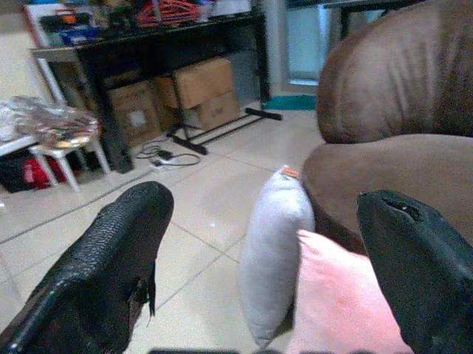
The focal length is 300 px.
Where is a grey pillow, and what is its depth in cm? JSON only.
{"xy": [283, 212], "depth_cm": 65.0}
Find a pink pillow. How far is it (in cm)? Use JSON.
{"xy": [344, 316], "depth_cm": 52.2}
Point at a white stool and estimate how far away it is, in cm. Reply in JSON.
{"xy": [38, 150], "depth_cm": 151.9}
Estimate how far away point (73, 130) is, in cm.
147.3
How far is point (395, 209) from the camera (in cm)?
8.1
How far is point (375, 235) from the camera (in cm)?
9.1
